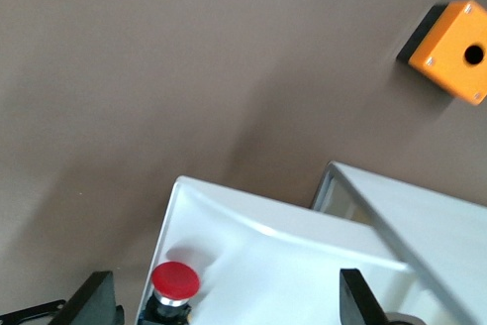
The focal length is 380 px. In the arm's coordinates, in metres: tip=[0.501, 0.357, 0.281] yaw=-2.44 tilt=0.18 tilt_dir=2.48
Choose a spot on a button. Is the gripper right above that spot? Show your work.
Button: at (167, 306)
Going straight down, the gripper lands at: (229, 117)
Offset right in the picture ≈ -0.049 m
Offset up in the picture ≈ -0.103 m
Picture right, in the arm's axes = (cos(yaw), sin(yaw)) = (cos(-2.44), sin(-2.44)) = (-0.764, -0.645)
Picture up, in the arm's axes = (-sin(yaw), cos(yaw)) = (0.645, -0.764)
Move = offset right · picture right + offset up · picture up = -0.049 · (-0.764, -0.645) + (-0.103) · (0.645, -0.764) = (-0.029, 0.110) m
Goal = tip + move = (0.501, 0.357) + (-0.029, 0.110) = (0.472, 0.467) m
Distance to move = √((-0.029)² + 0.110²) = 0.114 m
Lined up (within 0.02 m)? 0.114 ≥ 0.02, so no
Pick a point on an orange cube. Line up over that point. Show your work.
Orange cube: at (467, 51)
Going straight down, the gripper lands at: (229, 117)
Offset right in the picture ≈ 0.239 m
Offset up in the picture ≈ 0.075 m
Picture right, in the arm's axes = (cos(yaw), sin(yaw)) = (cos(-2.44), sin(-2.44)) = (-0.764, -0.645)
Picture up, in the arm's axes = (-sin(yaw), cos(yaw)) = (0.645, -0.764)
Move = offset right · picture right + offset up · picture up = 0.239 · (-0.764, -0.645) + 0.075 · (0.645, -0.764) = (-0.134, -0.211) m
Goal = tip + move = (0.501, 0.357) + (-0.134, -0.211) = (0.367, 0.146) m
Distance to move = √((-0.134)² + (-0.211)²) = 0.250 m
Lined up to begin with (within 0.02 m)? 0.250 ≥ 0.02, so no
